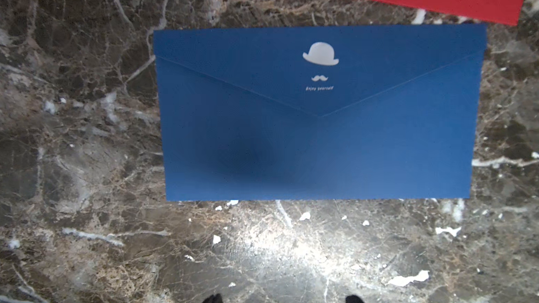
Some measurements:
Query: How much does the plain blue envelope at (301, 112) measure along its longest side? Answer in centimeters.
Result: 21.9 cm.
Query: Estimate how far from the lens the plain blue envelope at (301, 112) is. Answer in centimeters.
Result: 16.2 cm.
